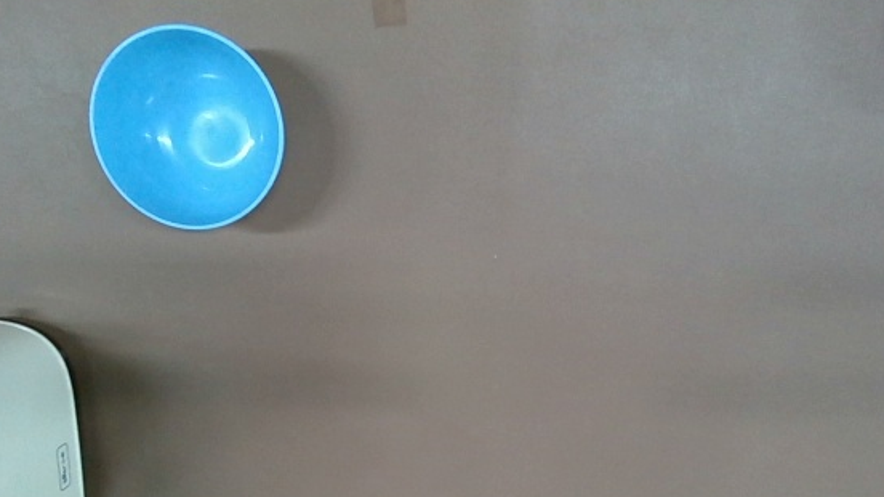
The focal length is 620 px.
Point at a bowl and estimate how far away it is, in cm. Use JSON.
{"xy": [188, 127], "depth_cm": 46.6}
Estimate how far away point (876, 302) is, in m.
0.499
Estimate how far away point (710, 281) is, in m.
0.497
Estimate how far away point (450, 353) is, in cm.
51.9
